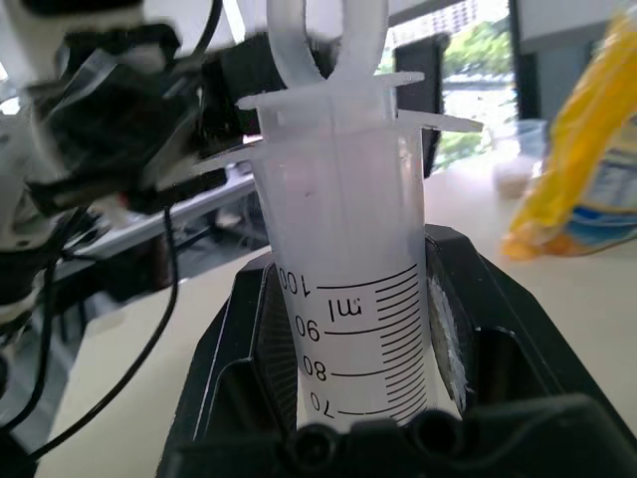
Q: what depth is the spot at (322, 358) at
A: 3.2 in
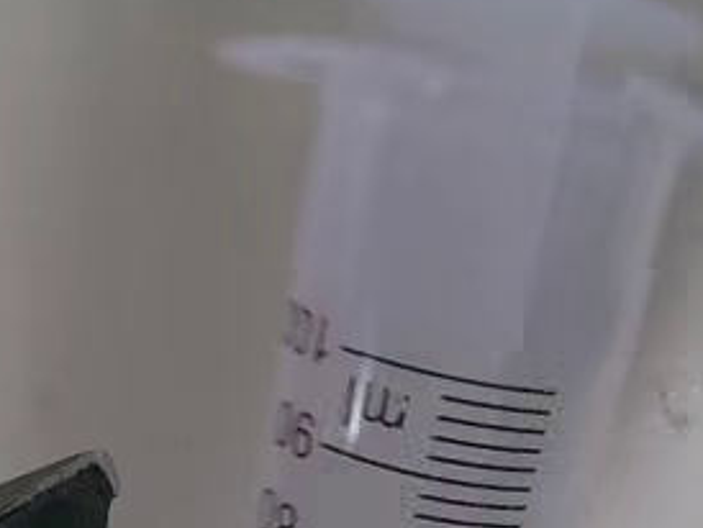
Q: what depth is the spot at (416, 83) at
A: 3.4 in
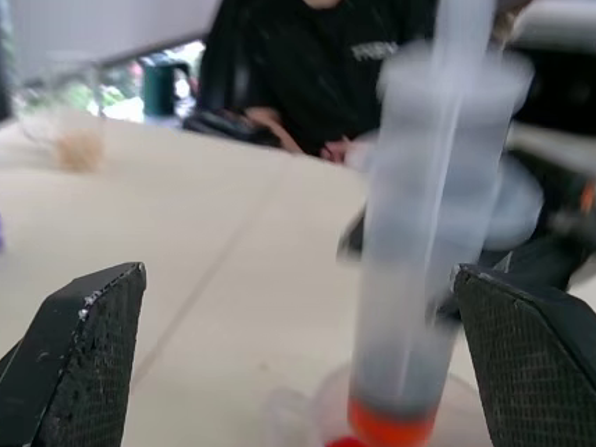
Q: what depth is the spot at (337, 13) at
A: 43.7 in
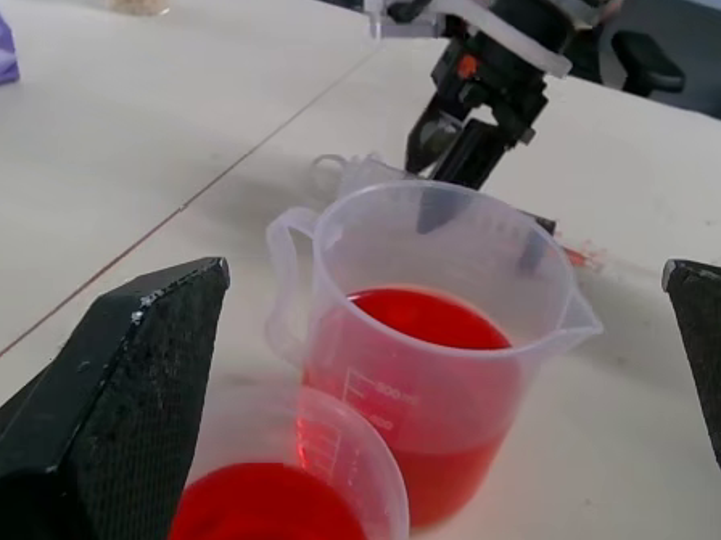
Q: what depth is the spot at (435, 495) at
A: 9.4 in
